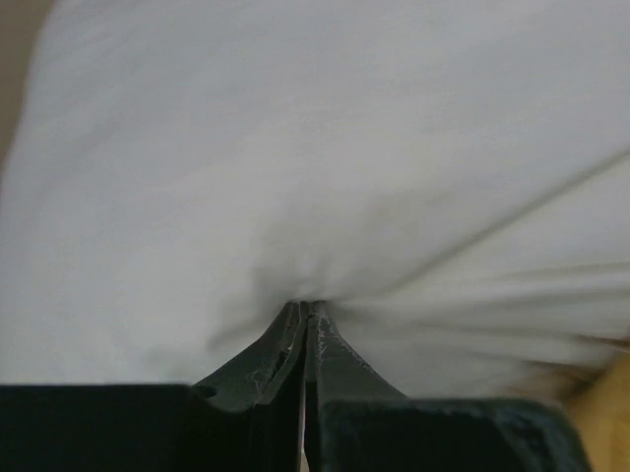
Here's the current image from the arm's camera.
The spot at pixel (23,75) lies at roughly 45.3 cm from the camera.
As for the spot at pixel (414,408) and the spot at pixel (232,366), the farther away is the spot at pixel (232,366).
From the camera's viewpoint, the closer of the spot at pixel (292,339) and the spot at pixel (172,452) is the spot at pixel (172,452).
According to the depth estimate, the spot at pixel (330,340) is 10.9 cm from the camera.
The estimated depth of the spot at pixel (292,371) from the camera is 9.3 cm.
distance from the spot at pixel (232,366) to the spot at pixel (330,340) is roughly 2.8 cm
